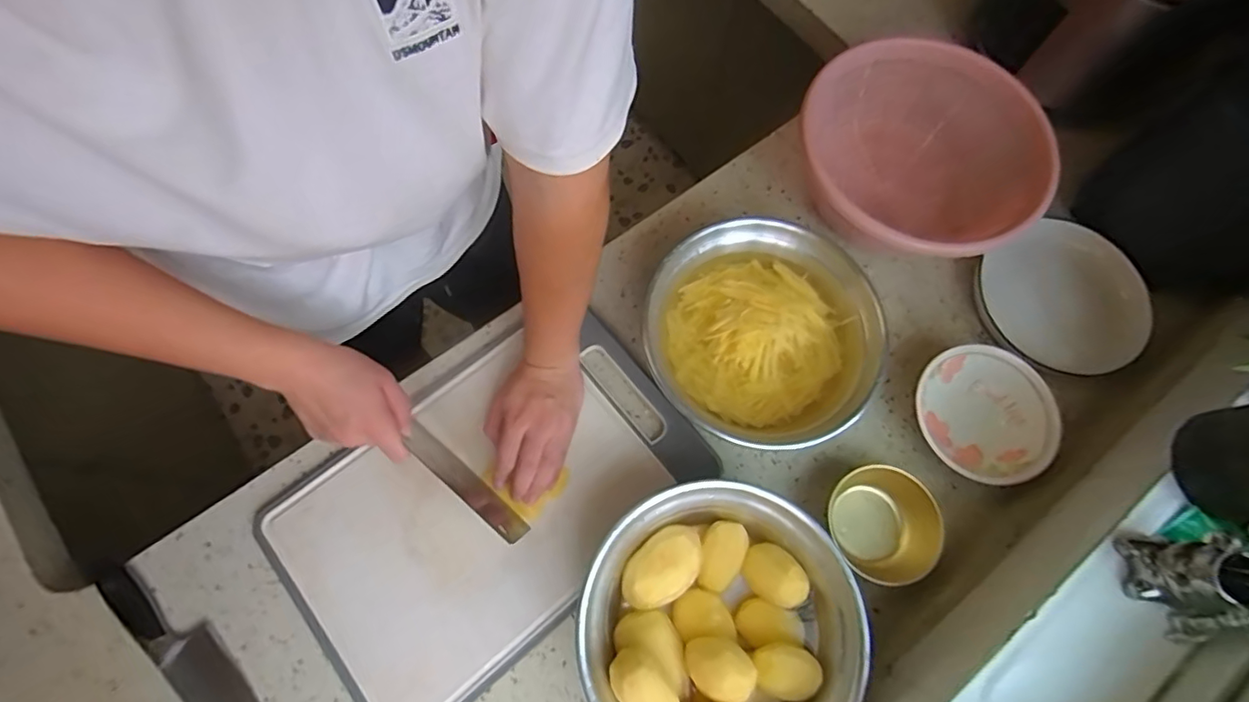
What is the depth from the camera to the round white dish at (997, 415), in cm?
62.1
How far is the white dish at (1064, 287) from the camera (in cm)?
71.4
